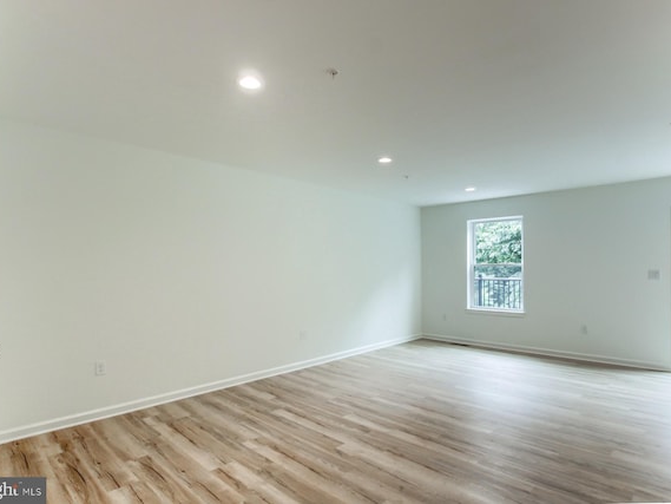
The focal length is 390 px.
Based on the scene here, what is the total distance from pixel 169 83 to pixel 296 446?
261cm

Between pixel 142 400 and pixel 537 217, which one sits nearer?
pixel 142 400

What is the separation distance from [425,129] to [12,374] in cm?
374

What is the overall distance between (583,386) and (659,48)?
11.5 ft

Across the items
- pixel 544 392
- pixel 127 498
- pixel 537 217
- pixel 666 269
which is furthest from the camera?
pixel 537 217

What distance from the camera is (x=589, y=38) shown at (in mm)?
1883

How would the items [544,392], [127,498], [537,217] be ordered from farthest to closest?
[537,217] > [544,392] > [127,498]

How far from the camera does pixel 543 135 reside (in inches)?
129

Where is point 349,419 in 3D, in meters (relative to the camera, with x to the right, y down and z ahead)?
(0.12, 1.45, 3.35)

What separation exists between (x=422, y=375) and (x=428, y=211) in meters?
3.46

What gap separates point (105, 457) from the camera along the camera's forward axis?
8.81 ft

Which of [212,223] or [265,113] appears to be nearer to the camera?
[265,113]

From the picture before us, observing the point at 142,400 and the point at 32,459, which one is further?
the point at 142,400

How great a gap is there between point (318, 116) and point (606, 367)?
16.2ft

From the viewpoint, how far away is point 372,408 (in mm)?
3594

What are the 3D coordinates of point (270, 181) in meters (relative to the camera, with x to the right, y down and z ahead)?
(-0.80, -0.87, 4.78)

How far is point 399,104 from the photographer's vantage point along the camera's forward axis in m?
2.68

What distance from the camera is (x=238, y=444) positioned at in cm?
287

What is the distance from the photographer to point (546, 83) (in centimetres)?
236

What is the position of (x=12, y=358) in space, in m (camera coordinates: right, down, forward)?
(-2.46, 0.81, 2.99)

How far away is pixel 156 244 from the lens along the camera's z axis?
12.4ft

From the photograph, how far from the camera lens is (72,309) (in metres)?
3.28

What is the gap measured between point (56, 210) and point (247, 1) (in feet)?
8.41
